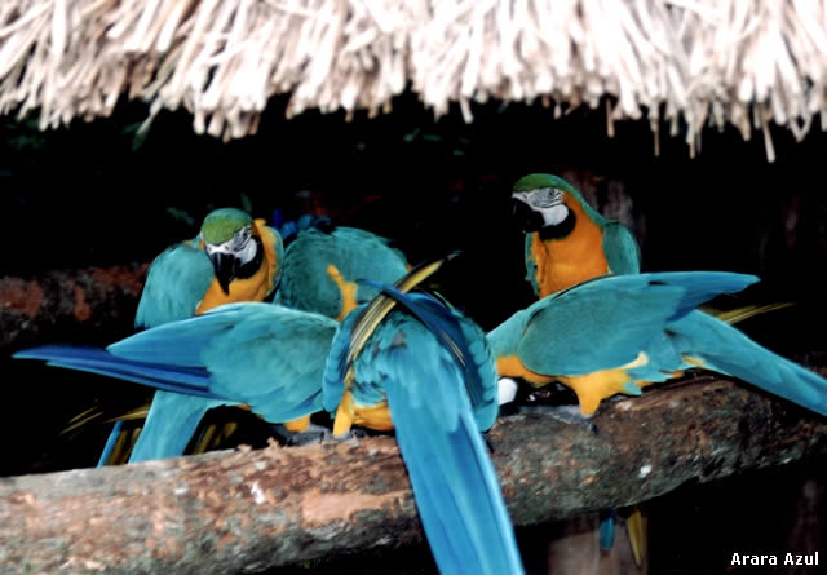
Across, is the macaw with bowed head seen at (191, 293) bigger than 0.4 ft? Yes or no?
yes

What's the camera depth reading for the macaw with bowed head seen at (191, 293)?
7.3 ft

